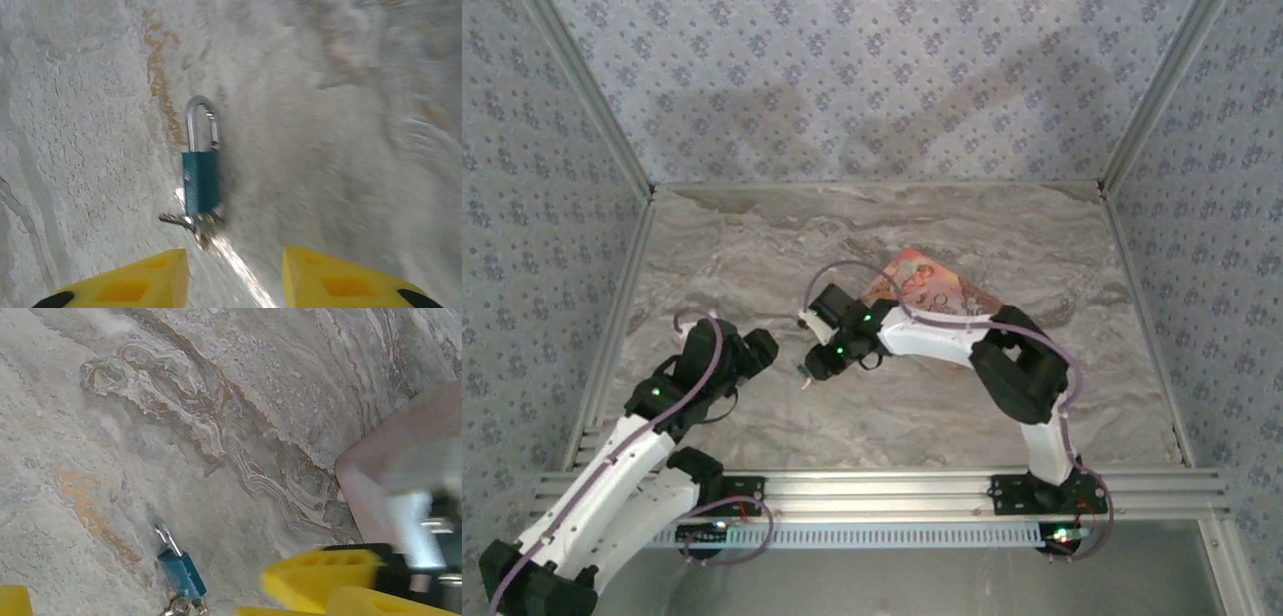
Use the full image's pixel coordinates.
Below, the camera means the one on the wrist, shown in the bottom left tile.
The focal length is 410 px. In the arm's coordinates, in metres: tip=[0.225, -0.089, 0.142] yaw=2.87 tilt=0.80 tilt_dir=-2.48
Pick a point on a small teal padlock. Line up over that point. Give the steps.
Small teal padlock: pixel (182, 572)
Where the gripper would land: (42, 562)
Error right in the image ≈ 0.074 m
Error up in the image ≈ -0.007 m
Image right, in the arm's axes = (cos(yaw), sin(yaw)) = (cos(2.87), sin(2.87)) = (-0.963, 0.268)
Image up, in the arm's axes = (-sin(yaw), cos(yaw)) = (-0.268, -0.963)
Move = error right * image right + error up * image up = 0.074 * (-0.963, 0.268) + (-0.007) * (-0.268, -0.963) = (-0.069, 0.027) m
Target = tip + move = (0.225, -0.089) + (-0.069, 0.027) = (0.156, -0.062) m
Length of the move = sqrt((-0.069)^2 + 0.027^2) = 0.074 m
Lined up before moving (within 0.02 m)? 0.074 >= 0.02, so no
